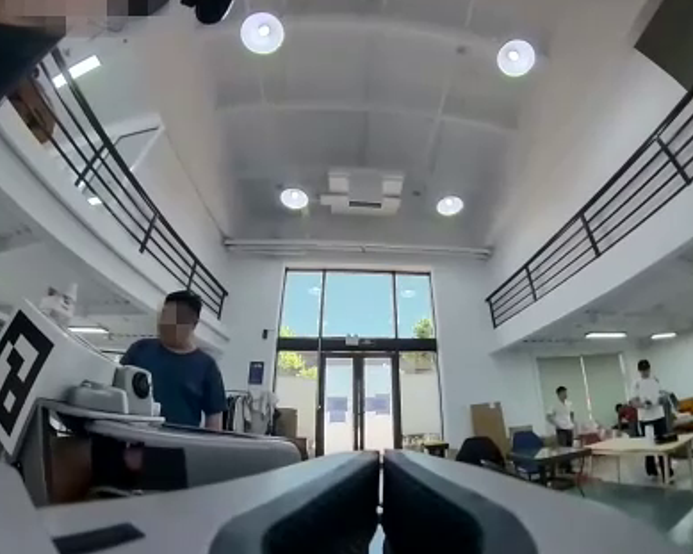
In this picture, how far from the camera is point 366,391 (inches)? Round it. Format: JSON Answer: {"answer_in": 201}
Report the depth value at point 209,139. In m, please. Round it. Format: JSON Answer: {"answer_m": 4.72}
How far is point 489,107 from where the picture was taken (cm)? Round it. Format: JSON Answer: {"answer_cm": 416}
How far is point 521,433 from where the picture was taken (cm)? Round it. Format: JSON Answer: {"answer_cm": 242}
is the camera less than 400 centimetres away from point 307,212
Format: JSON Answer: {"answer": false}
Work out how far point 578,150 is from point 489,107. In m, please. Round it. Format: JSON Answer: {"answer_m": 1.79}
